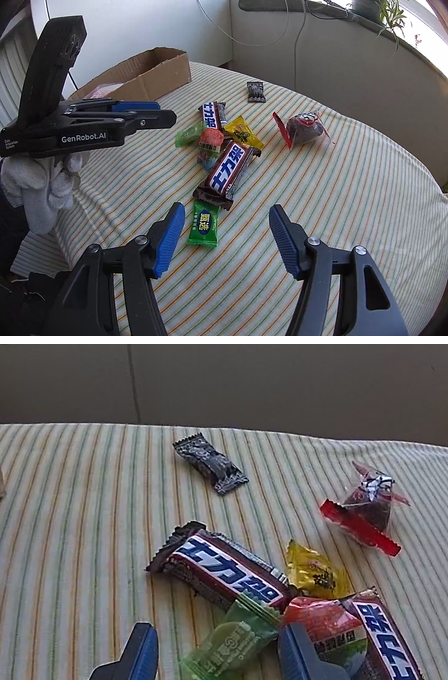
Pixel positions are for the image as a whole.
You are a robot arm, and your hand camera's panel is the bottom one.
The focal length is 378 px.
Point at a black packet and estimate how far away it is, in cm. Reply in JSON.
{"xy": [210, 465], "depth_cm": 24.5}
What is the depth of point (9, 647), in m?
0.146
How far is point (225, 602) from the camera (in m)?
0.176
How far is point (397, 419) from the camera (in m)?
0.748
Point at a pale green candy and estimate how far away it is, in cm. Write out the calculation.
Pixel: (230, 650)
Edges: (215, 627), (251, 660)
Size in the image = √((251 − 215)² + (660 − 627)²) = 49 px
Real size ≈ 2.2 cm
Depth = focal length × real size ÷ size in the image = 378 × 2.2 ÷ 49 = 17.0 cm
